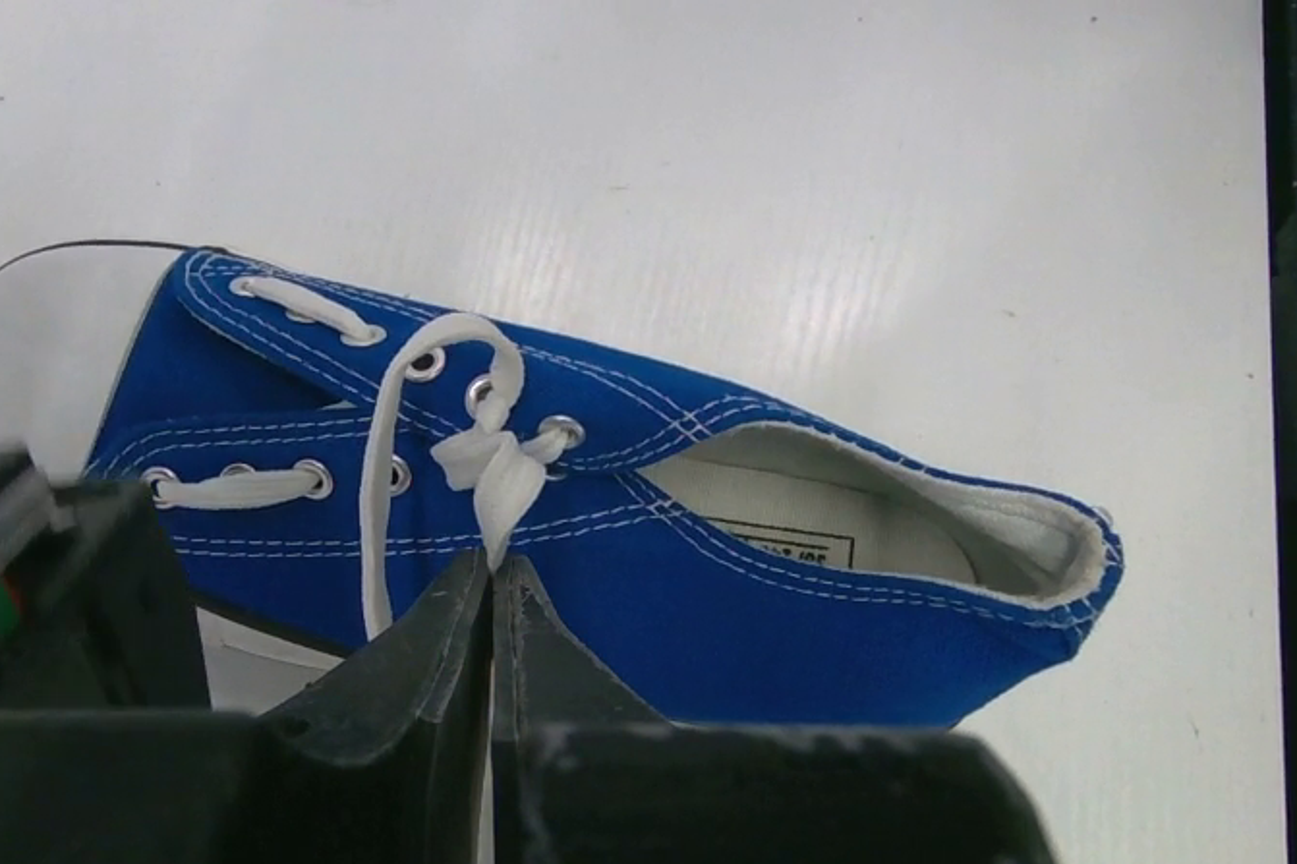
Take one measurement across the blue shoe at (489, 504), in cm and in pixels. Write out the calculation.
Real size ≈ 19.7 cm
Opposite edges: (101, 407), (1075, 652)
Apparent size = √((1075 - 101)² + (652 - 407)²) = 1004 px
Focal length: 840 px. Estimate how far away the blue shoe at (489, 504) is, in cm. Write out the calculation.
Distance = focal length · real size / apparent size = 840 · 19.7 / 1004 = 16.5 cm
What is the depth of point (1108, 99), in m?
0.249
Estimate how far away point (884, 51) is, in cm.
25.7
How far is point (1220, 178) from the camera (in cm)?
24.0
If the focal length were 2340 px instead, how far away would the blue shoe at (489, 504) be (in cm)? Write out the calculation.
Distance = focal length · real size / apparent size = 2340 · 19.7 / 1004 = 45.9 cm
